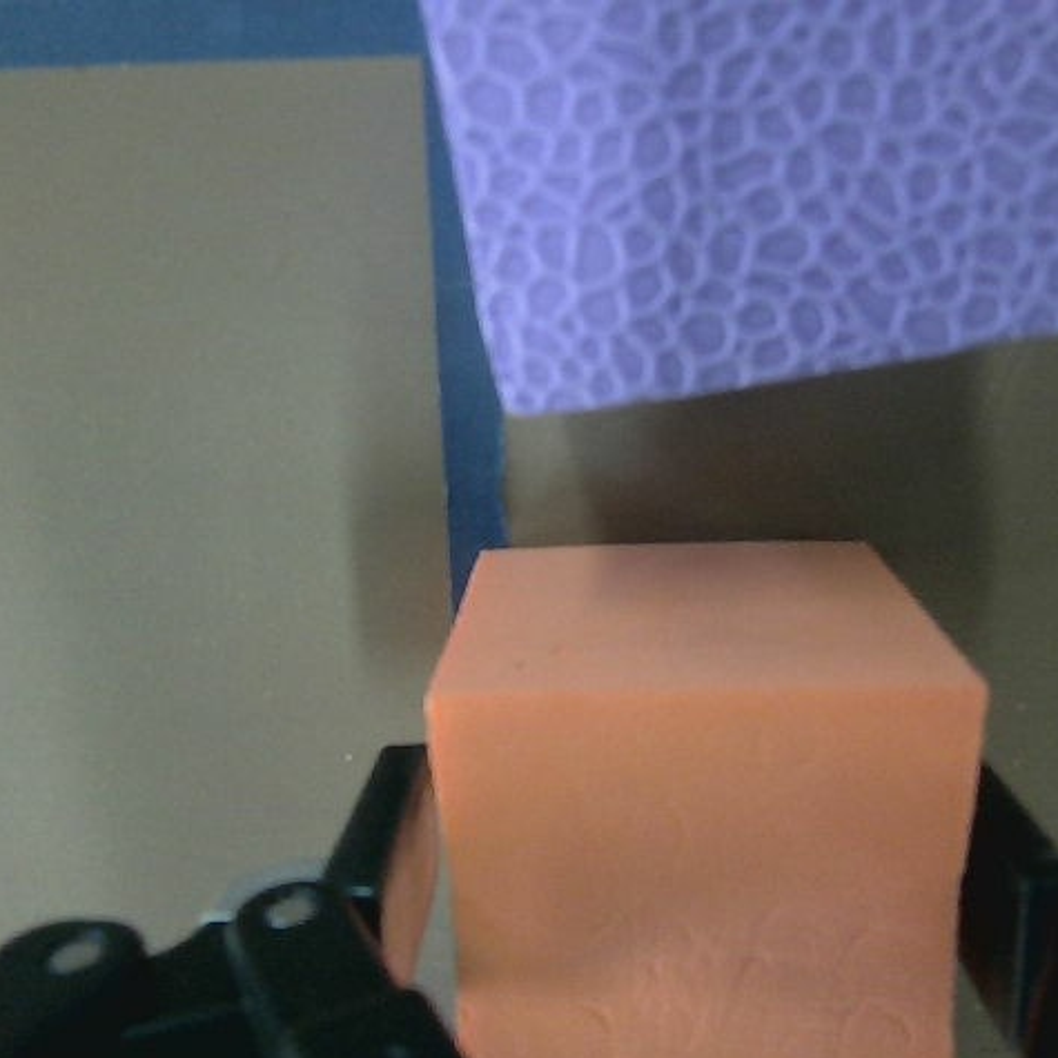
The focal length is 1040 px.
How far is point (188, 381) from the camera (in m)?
0.17
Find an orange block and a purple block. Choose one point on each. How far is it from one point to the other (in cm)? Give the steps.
Orange block: pixel (704, 751), depth ≈ 11.4 cm
Purple block: pixel (725, 194), depth ≈ 9.5 cm
Difference across the image ≈ 5.5 cm
Depth difference = 11.4 - 9.5 = 1.9 cm
Straight-line distance = sqrt(difference across the image^2 + depth difference^2) = sqrt(5.5^2 + 1.9^2) = 5.8 cm
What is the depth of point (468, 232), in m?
0.10
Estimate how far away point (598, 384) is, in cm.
10.0
